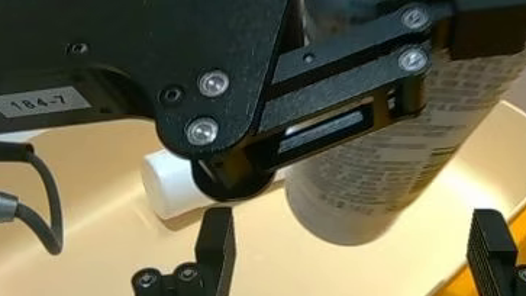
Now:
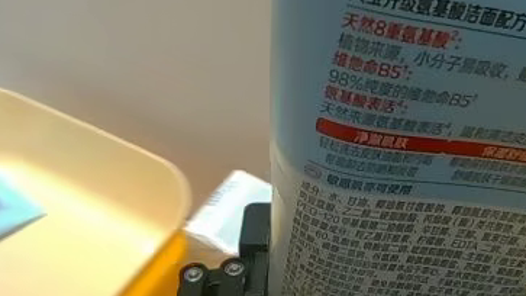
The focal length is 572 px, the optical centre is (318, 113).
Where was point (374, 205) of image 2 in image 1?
moved
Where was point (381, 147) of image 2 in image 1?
moved
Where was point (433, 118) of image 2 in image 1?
moved
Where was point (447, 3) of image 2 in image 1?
moved
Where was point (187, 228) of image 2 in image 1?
out of view
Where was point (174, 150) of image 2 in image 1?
out of view
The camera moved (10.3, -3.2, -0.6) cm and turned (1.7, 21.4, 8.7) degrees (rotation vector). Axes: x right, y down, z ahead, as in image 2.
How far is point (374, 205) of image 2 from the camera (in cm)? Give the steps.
Match in image 1: it moved, so can't triangulate
Depth: about 8.5 cm
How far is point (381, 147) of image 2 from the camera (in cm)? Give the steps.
Match in image 1: it moved, so can't triangulate
Depth: about 7.6 cm
